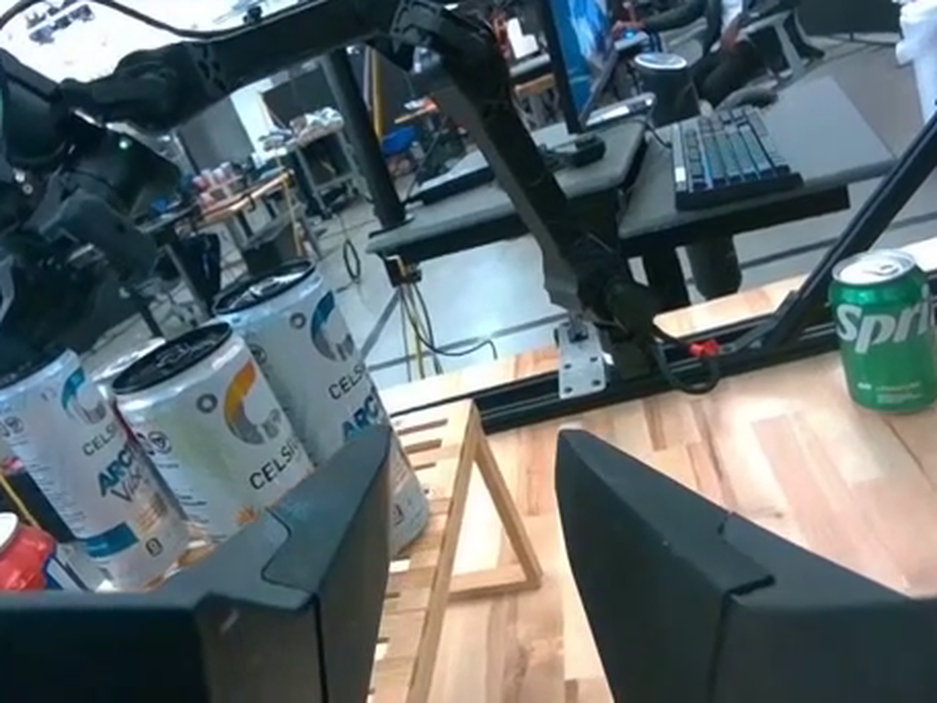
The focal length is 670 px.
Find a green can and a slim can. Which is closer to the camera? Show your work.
Green can: pixel (882, 301), depth ≈ 49.9 cm
Slim can: pixel (196, 401), depth ≈ 25.6 cm
Depths: 25.6 < 49.9
Closer: slim can
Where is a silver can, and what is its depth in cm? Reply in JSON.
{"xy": [77, 453], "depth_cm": 38.5}
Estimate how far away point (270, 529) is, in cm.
7.0
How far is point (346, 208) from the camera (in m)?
5.12
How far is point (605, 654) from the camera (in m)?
0.09
